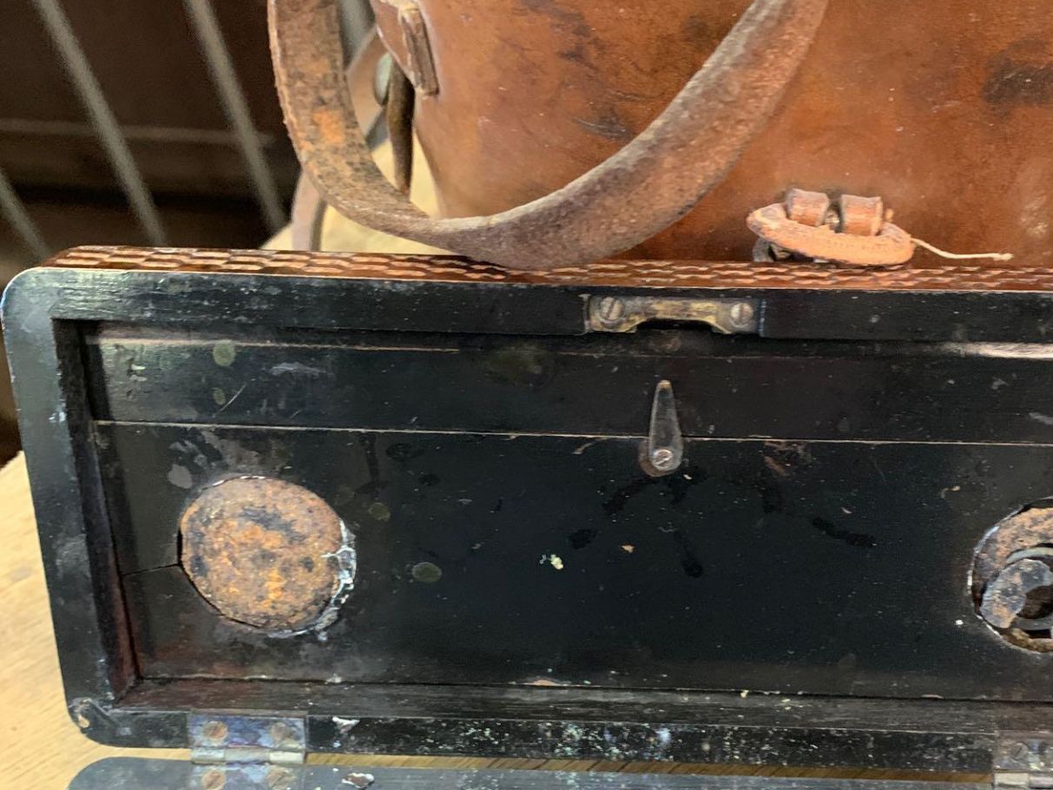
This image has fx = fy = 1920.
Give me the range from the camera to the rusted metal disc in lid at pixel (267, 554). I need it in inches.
Approx. 12.5 inches
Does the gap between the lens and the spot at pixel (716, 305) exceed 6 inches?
Yes
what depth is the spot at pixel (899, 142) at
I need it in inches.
Approx. 11.8 inches
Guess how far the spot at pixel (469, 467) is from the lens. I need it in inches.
Approx. 12.3 inches
